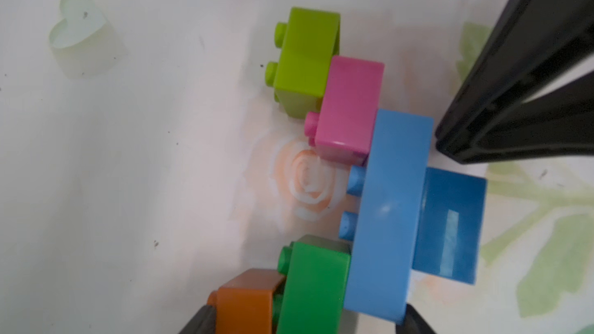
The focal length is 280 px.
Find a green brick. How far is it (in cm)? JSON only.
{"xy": [316, 259], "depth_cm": 9.3}
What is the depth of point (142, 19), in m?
0.15
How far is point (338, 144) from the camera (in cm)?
10.2
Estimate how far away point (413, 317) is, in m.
0.09
